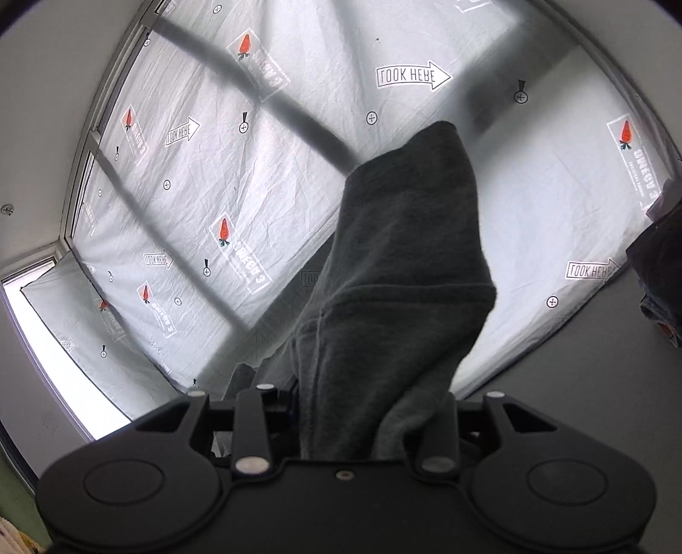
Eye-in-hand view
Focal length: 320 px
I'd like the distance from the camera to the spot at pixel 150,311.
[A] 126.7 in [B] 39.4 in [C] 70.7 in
B
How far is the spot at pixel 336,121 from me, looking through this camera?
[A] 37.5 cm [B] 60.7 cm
B
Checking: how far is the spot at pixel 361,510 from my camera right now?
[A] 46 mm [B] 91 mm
A
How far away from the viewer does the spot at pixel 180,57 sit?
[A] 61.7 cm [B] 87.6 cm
A
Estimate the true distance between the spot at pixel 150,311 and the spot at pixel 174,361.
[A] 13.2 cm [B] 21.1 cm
B
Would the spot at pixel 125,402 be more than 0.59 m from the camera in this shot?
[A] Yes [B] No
A
